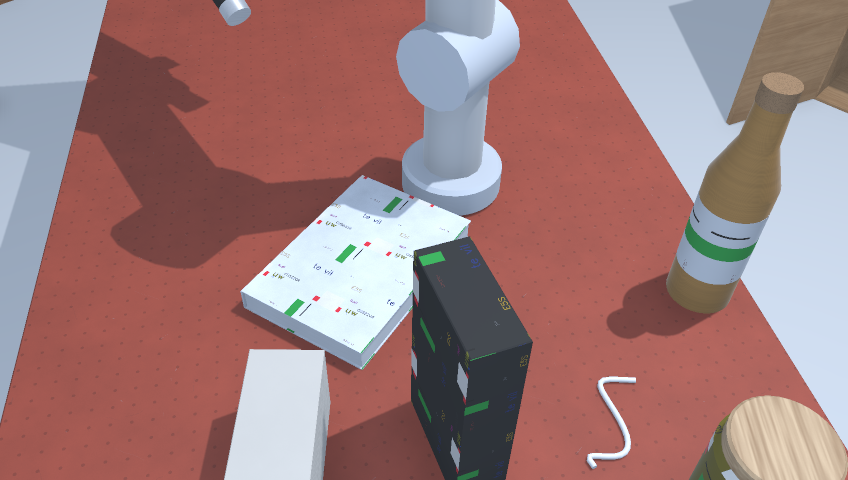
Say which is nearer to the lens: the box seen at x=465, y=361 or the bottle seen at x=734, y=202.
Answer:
the box
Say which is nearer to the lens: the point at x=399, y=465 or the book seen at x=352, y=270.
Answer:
the point at x=399, y=465
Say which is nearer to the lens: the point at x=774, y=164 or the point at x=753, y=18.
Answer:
the point at x=774, y=164
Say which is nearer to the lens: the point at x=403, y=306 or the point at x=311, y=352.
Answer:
the point at x=311, y=352
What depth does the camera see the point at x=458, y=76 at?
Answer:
26.6 inches
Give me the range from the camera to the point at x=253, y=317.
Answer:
27.4 inches
